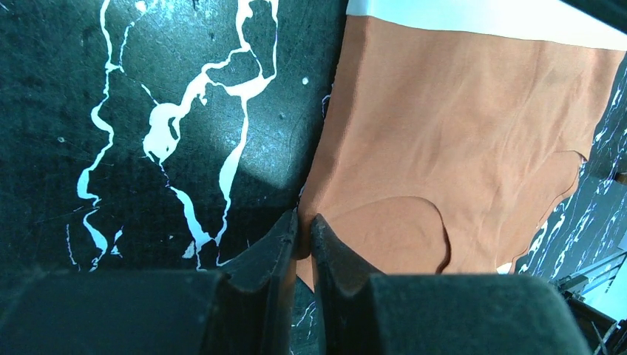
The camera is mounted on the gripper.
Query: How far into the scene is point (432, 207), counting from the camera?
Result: It's 20.9 cm away.
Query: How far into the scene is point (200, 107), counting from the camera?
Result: It's 11.2 cm away.
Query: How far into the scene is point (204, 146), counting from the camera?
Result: It's 11.8 cm away.
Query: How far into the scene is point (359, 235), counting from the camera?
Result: It's 18.2 cm away.
